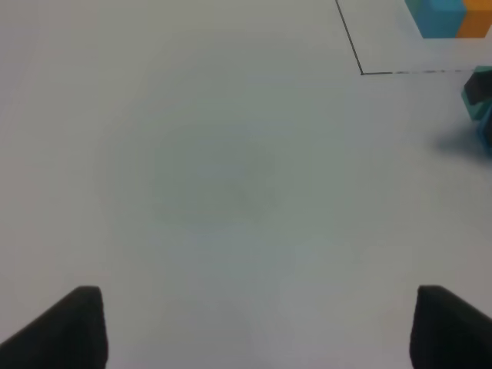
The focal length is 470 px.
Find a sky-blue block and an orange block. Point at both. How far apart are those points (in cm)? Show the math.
Sky-blue block: at (438, 18), depth ≈ 53.8 cm
Orange block: at (477, 22), depth ≈ 54.1 cm
Gap in the image plane ≈ 4.7 cm
Depth gap = 54.1 - 53.8 = 0.3 cm
Straight-line distance = sqrt(gap in the image plane^2 + depth gap^2) = sqrt(4.7^2 + 0.3^2) = 4.7 cm
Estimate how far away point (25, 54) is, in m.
0.515
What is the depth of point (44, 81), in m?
0.491
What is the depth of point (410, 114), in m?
0.474
